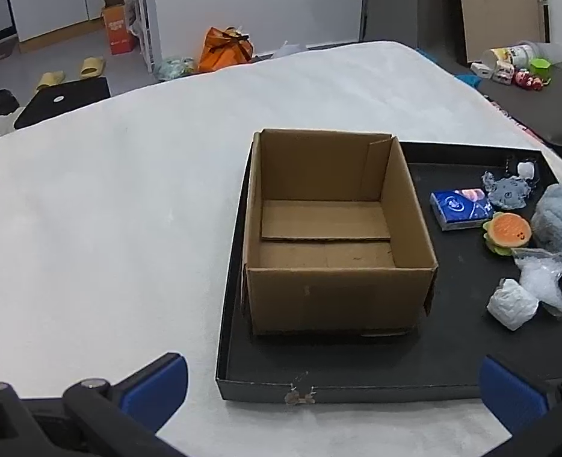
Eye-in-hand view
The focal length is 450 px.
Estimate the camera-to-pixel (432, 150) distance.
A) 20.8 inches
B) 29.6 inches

A)

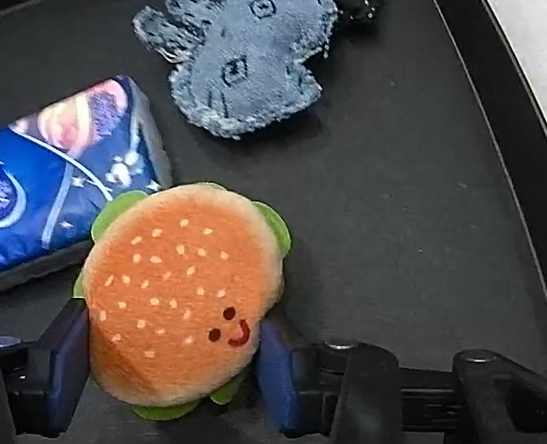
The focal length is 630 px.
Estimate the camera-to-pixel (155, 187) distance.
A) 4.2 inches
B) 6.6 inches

B)

